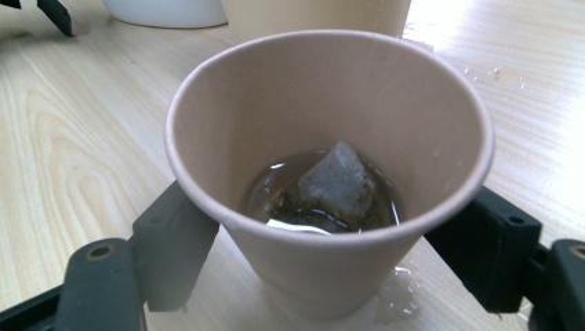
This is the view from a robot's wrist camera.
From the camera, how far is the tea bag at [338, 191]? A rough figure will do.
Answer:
Approximately 0.11 m.
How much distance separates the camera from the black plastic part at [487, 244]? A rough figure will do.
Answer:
Approximately 0.08 m.
